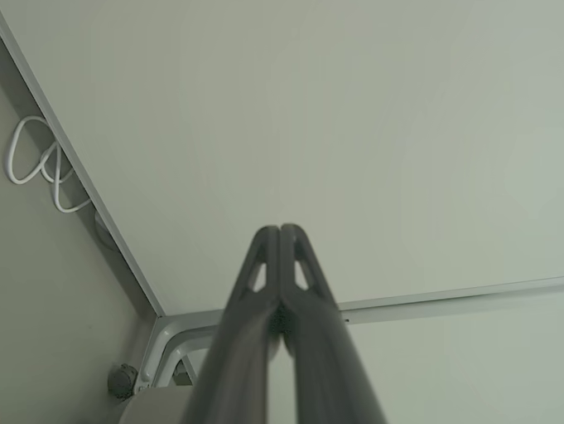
distance between point column 172, row 346 and point column 286, row 99 (centimetres) = 64.3
point column 286, row 99 z distance from camera (centimetres) = 65.5
distance camera to point column 534, row 386 (centimetres) = 100.2
point column 375, row 266 vs point column 12, row 31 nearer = point column 12, row 31
camera-to-point column 169, row 226 distance (centimetres) = 81.0
distance point column 403, row 256 to point column 12, row 31 (centimetres) = 78.8
